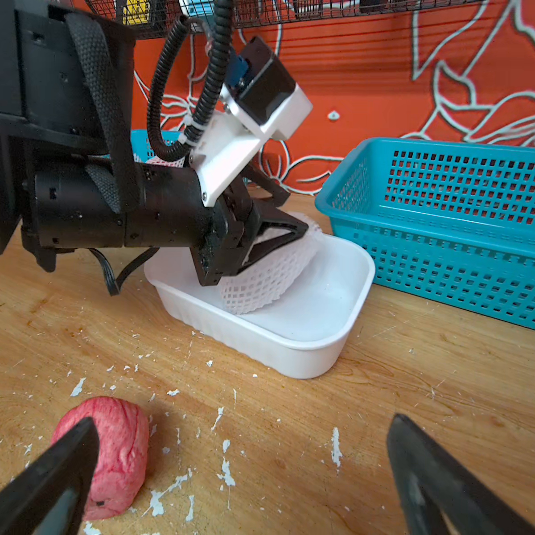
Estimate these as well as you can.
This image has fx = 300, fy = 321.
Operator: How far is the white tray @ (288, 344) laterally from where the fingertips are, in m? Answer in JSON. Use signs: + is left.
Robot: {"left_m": -0.035}
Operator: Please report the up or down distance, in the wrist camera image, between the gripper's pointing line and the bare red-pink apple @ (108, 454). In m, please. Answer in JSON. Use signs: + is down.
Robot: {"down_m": 0.110}
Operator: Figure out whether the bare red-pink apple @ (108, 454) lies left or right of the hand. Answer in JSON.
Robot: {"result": "left"}
